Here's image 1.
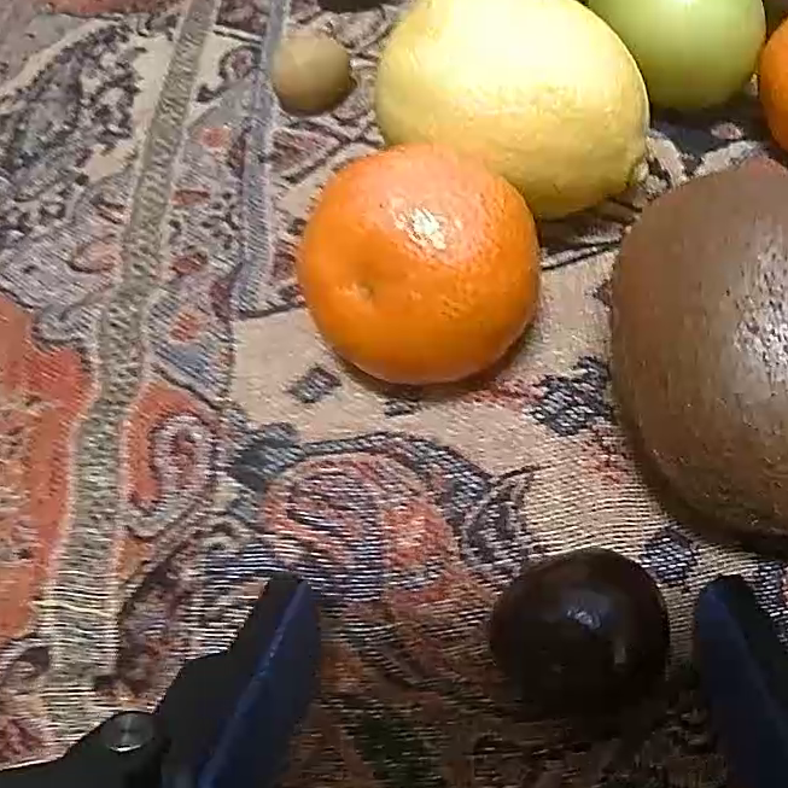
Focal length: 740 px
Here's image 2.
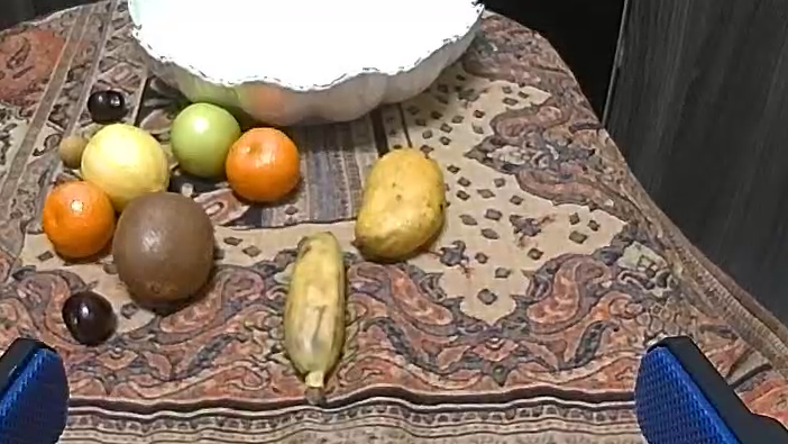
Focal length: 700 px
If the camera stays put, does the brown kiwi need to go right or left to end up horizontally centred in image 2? right
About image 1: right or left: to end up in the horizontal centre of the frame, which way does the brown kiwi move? left
